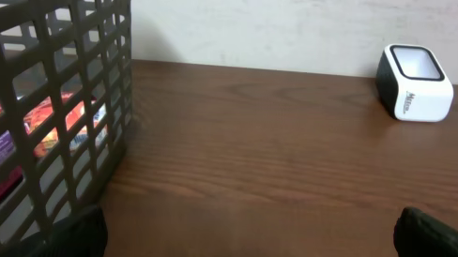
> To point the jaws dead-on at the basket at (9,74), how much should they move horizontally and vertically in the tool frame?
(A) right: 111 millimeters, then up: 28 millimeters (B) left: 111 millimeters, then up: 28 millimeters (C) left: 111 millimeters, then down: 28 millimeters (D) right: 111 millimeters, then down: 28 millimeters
(B) left: 111 millimeters, then up: 28 millimeters
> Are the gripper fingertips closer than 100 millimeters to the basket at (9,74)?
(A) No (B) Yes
(A) No
